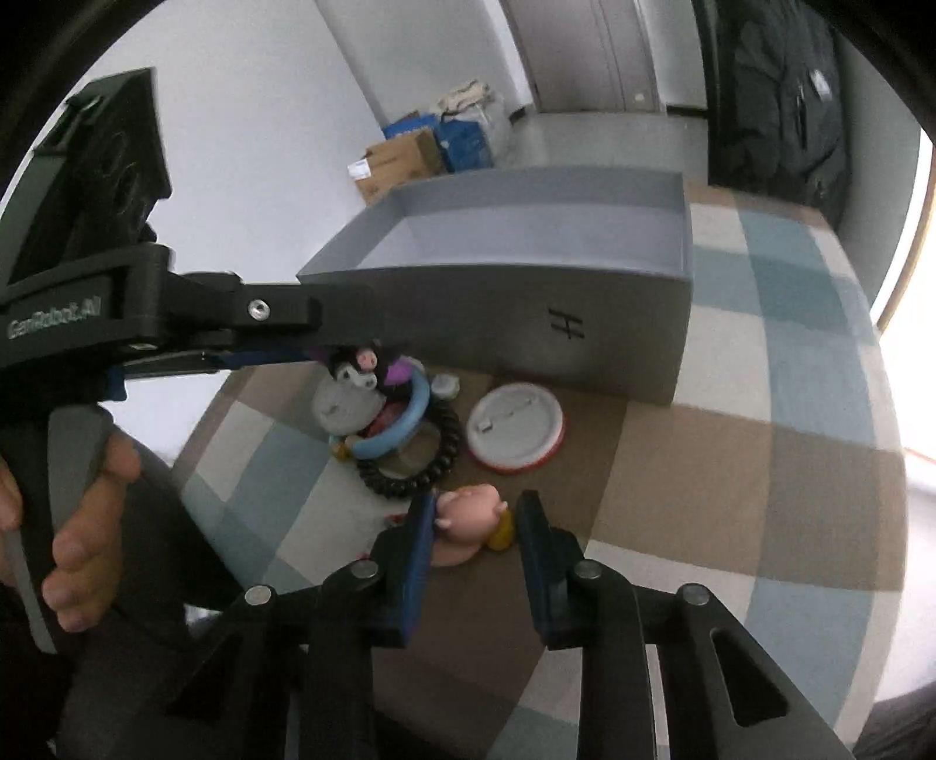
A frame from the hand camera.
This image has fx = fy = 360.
Operator: Identify the round white pin badge and give its position relative to the camera as x, y, z in cm, using the axes x right, y up, z backward.
Robot: 1.5, -0.8, -14.7
